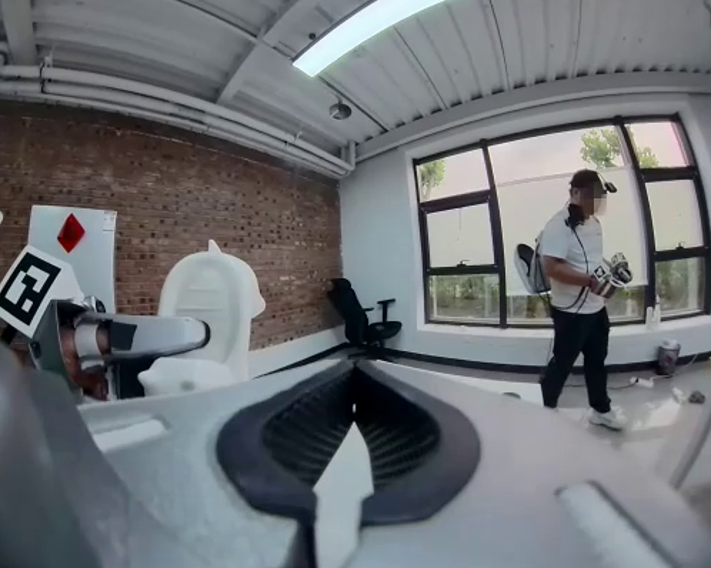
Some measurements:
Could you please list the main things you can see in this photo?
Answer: Person, windows, brick wall, office chair, white urinal-shaped object, black-and-white marker, gripper, ceiling light
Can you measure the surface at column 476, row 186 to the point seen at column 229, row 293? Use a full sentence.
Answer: The straight-line distance between the surface at column 476, row 186 and the point seen at column 229, row 293 is 274 centimeters.
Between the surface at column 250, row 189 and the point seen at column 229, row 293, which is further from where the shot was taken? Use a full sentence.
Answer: Of the point seen at column 229, row 293 and the surface at column 250, row 189, the more distant from the viewpoint is the surface at column 250, row 189.
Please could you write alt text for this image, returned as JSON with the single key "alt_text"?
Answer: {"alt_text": "Fisheye view of a room with a brick wall, a black office chair and a person in a white T-shirt and dark trousers near large windows."}
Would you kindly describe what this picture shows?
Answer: A wide-angle view from a gripper shows a room with a brick wall, a white urinal-shaped object, a black office chair and a person in a white T-shirt walking past large windows.
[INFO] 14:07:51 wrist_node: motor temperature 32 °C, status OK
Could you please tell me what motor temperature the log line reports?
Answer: The log line reports a motor temperature of 32 °C.
